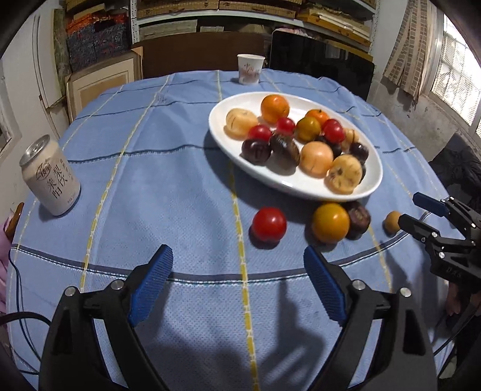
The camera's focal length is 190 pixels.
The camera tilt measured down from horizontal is 51 deg.
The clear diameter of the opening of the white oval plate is 22.8cm.
